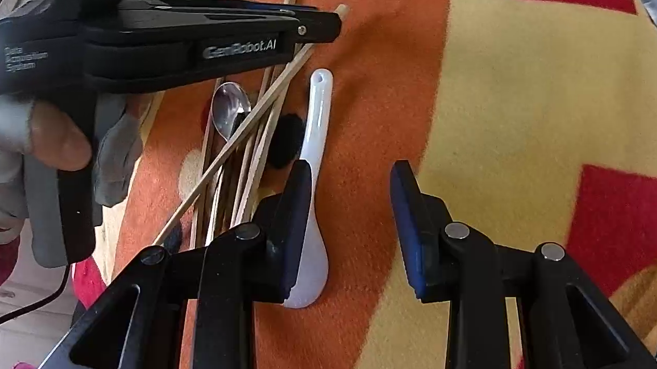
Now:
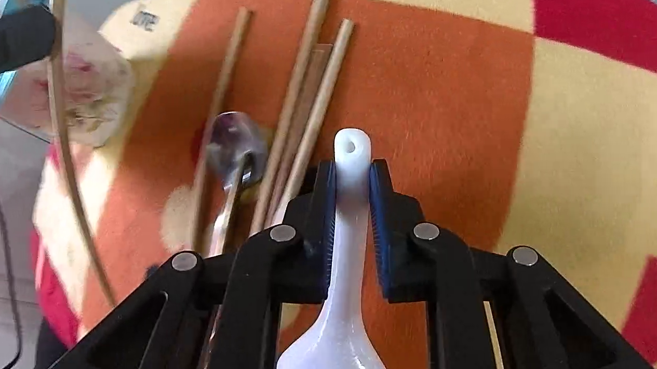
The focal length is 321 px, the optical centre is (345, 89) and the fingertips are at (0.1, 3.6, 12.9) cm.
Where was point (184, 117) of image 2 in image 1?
[194, 97]
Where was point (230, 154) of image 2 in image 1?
[226, 113]
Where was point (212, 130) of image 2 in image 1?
[214, 97]
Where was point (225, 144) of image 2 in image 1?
[223, 106]
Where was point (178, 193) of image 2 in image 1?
[191, 155]
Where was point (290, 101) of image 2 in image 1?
[268, 70]
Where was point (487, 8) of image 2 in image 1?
out of view
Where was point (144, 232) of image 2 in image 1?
[164, 195]
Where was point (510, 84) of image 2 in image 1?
[430, 32]
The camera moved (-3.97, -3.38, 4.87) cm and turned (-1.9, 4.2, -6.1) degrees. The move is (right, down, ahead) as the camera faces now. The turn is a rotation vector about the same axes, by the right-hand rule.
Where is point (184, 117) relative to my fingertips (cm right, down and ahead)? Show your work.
In image 1: (194, 97)
Lens distortion: too large to triangulate
Depth by eye ≈ 20.0 cm
Right of the camera ≈ -11.0 cm
Down from the camera ≈ 1.9 cm
From the fingertips = (right, down, depth) - fingertips = (-11.0, 1.9, 20.0) - (0.1, 3.6, 12.9) = (-11.1, -1.7, 7.1) cm
If I closed now, would that point be between the fingertips? no
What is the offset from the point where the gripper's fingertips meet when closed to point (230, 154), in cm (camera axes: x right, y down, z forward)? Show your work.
In image 1: (226, 113)
Lens distortion: small
With the camera's turn undone = (226, 113) rotated by (1.9, -4.2, 6.1) degrees = (197, 88)
Parallax in y = 88 - 154 = -66 px
Pixels from centre = 88 - 89 = -1 px
Depth = (focal length * move down - pixels from centre * move ahead) / parallax = (321 * (-3.38) - (-1) * 4.87) / (-66) = (-1084.98 - (-4.87)) / (-66) = -1080.11 / (-66) = 16.4 cm
Right of the camera ≈ -6.2 cm
Down from the camera ≈ 3.5 cm
From the fingertips = (right, down, depth) - fingertips = (-6.2, 3.5, 16.4) - (0.1, 3.6, 12.9) = (-6.3, -0.1, 3.5) cm
If I closed now, would that point be between the fingertips? no
